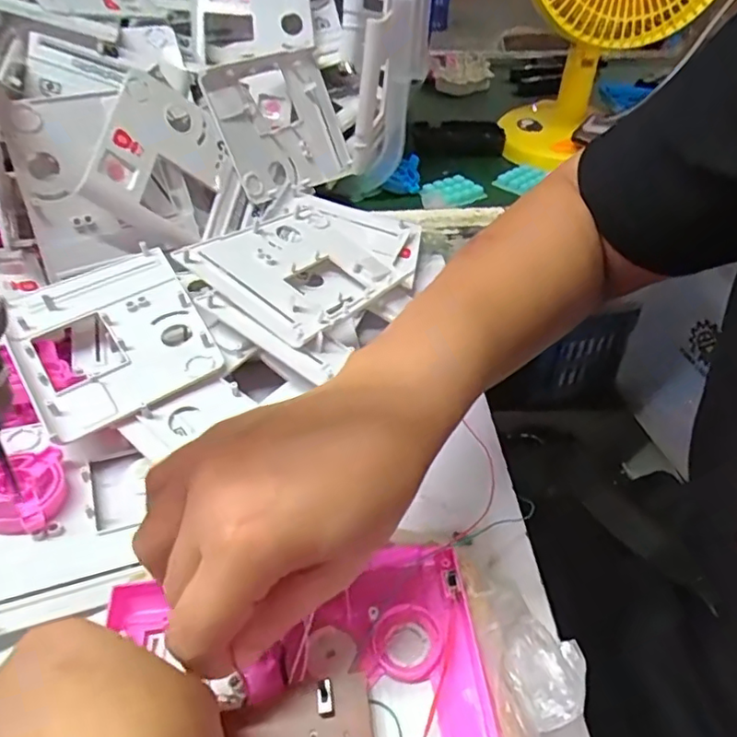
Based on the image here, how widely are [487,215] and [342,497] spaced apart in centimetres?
45.4

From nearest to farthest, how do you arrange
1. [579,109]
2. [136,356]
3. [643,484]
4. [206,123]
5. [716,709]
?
[716,709], [136,356], [643,484], [206,123], [579,109]

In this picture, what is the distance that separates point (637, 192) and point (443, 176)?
37.7 centimetres

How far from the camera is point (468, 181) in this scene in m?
0.652

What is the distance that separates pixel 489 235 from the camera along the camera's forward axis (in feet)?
1.076

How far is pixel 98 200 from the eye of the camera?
0.440 metres

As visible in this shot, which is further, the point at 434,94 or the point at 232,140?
the point at 434,94

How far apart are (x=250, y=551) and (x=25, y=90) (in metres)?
0.430

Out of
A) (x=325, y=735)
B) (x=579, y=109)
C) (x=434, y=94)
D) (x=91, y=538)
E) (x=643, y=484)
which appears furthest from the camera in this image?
(x=434, y=94)

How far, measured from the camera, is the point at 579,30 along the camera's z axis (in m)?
0.602

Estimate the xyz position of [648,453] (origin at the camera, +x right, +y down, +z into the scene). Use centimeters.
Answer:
(48.5, 14.8, 101.3)

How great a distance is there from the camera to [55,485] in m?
0.343

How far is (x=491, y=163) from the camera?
2.312 ft

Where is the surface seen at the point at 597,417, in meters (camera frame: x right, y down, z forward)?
(0.389, 0.084, 0.993)

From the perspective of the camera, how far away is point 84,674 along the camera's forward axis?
0.164 metres

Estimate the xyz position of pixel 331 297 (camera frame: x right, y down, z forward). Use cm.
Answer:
(-2.8, -5.4, 44.9)

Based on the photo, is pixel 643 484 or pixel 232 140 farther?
pixel 232 140

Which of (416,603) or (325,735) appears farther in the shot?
(416,603)

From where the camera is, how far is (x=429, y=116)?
2.812 feet

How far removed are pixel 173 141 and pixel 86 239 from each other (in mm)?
104

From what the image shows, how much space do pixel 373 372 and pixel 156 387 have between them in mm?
187

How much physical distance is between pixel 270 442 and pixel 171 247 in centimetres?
32.6

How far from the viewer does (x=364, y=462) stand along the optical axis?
215mm
